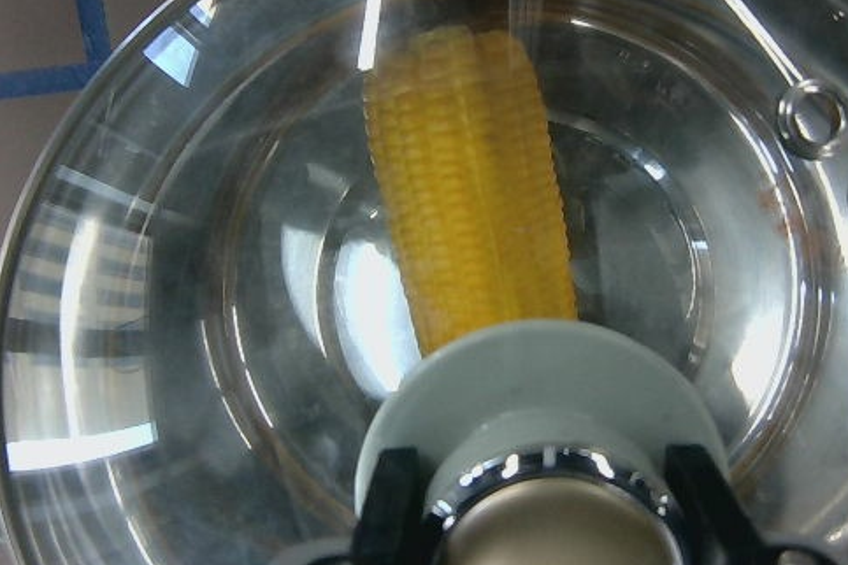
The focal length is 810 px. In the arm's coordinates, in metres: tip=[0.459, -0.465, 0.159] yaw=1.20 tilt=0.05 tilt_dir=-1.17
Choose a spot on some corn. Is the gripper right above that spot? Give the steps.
Corn: at (467, 181)
Going straight down, the gripper lands at: (541, 490)
Gap right in the image ≈ -0.017 m
Gap up in the image ≈ 0.053 m
Image right, in the arm's axes = (cos(yaw), sin(yaw)) = (cos(1.20), sin(1.20)) = (0.362, 0.932)
Image up, in the arm's axes = (-sin(yaw), cos(yaw)) = (-0.932, 0.362)
Move = gap right × image right + gap up × image up = -0.017 × (0.362, 0.932) + 0.053 × (-0.932, 0.362) = (-0.056, 0.003) m
Target = tip + move = (0.459, -0.465) + (-0.056, 0.003) = (0.403, -0.462) m
Distance to move = √((-0.056)² + 0.003²) = 0.056 m
Lined up (within 0.02 m)? 0.056 ≥ 0.02, so no
